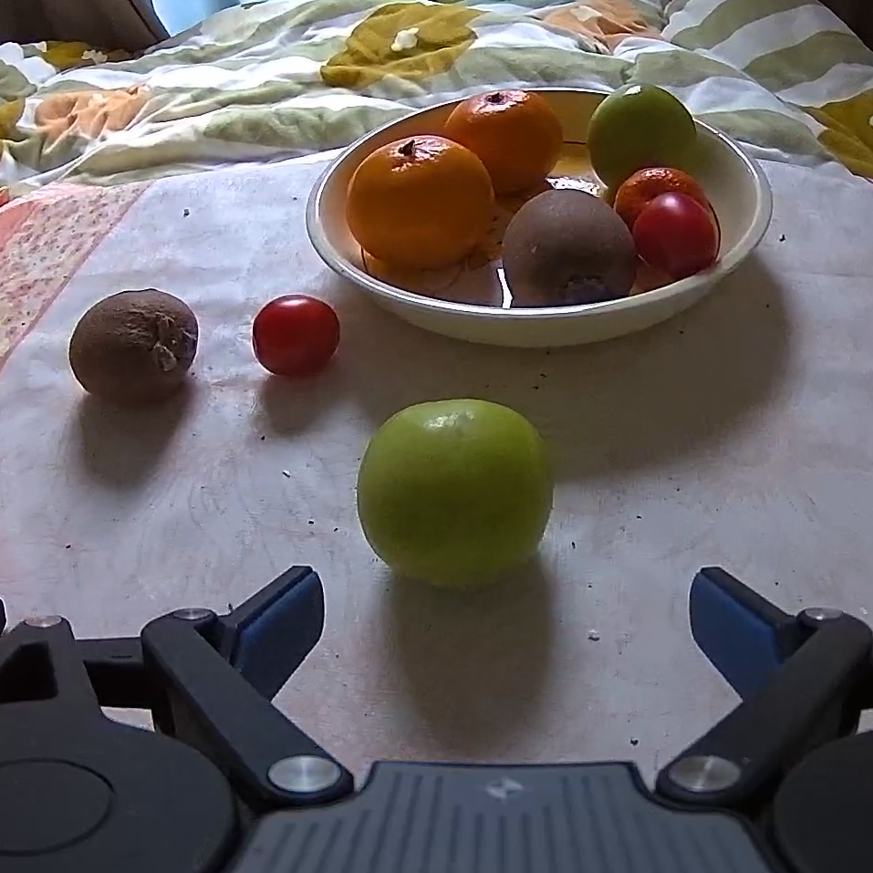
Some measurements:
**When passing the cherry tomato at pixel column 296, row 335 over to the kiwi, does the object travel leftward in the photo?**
yes

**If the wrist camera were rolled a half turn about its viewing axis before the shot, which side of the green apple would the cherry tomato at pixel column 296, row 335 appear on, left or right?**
right

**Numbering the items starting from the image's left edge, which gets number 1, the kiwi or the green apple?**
the kiwi

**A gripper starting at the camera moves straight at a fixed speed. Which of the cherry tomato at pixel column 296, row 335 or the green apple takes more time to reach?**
the cherry tomato

